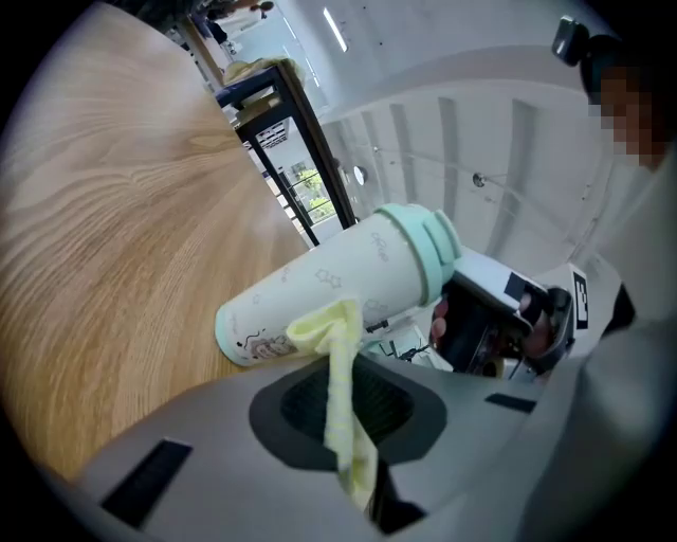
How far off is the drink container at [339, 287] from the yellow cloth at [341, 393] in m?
approximately 0.062 m
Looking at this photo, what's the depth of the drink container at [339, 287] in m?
approximately 0.099 m
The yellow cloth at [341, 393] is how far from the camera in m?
approximately 0.075 m
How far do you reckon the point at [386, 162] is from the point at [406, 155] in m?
approximately 0.955 m
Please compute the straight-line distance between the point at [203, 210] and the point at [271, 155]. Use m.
approximately 6.720 m
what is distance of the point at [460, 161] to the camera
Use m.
approximately 2.272 m
